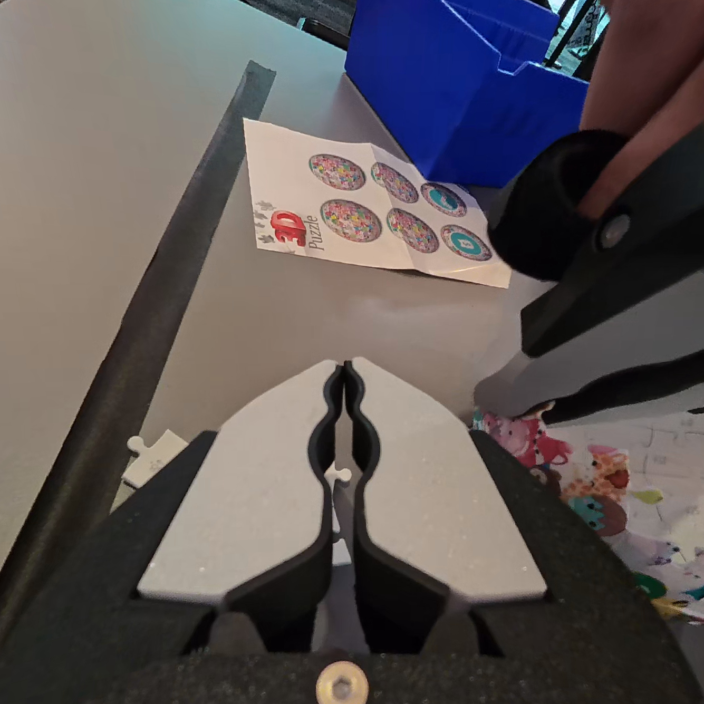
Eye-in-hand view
**Question:** How far away does the folded instruction sheet seen at (368, 212) sit from the point where this was shot? Round it.
**Answer:** Roughly 13 inches.

**Question:** What's the spatial distance between the dark seam strip seen at (150, 327) and the blue bin seen at (440, 69)? Round it.
**Answer:** Roughly 12 inches.

**Question:** At what distance from the camera does the blue bin seen at (440, 69) appear? Round it.
**Answer:** Roughly 14 inches.

**Question:** Guess how far the spot at (626, 337) is from the lens. Round it.
**Answer:** Roughly 4 inches.

